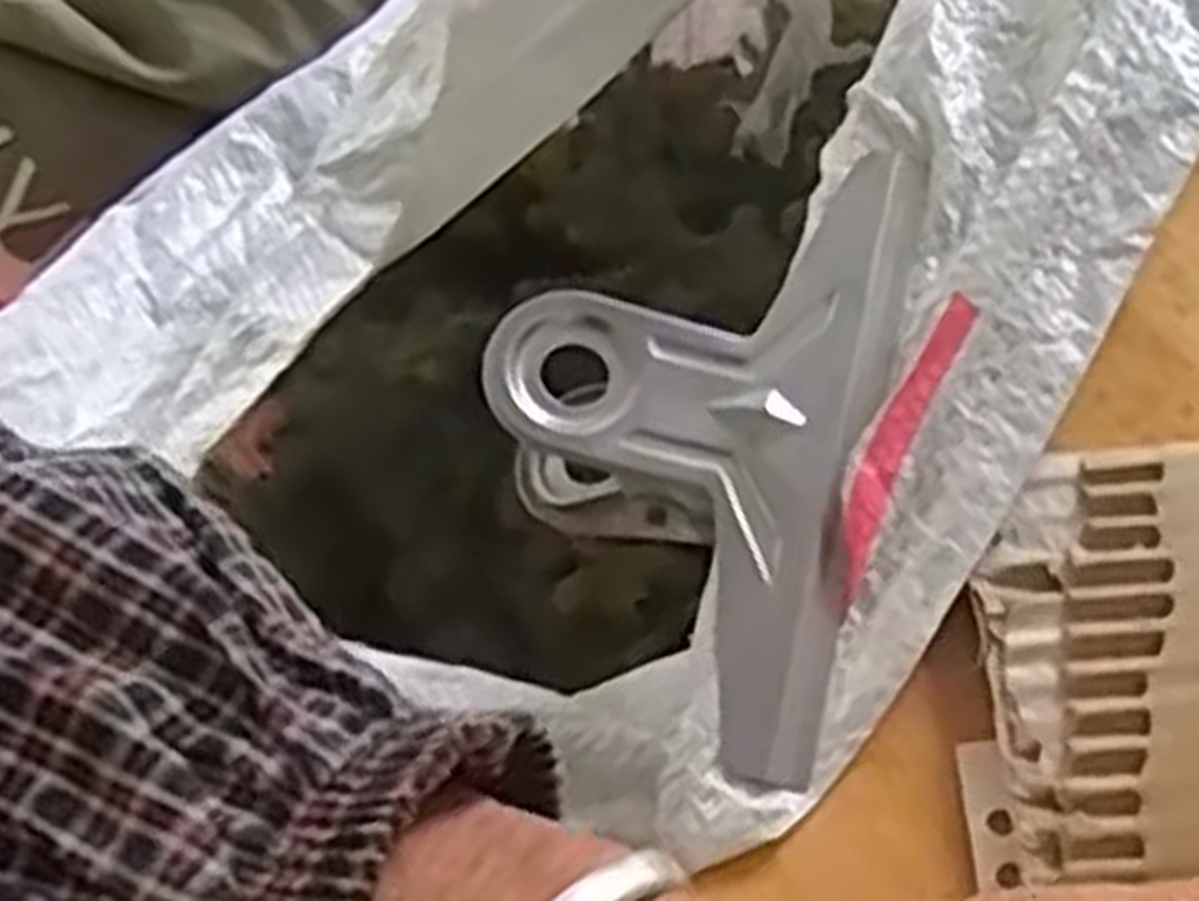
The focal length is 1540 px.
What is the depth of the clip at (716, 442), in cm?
28.9
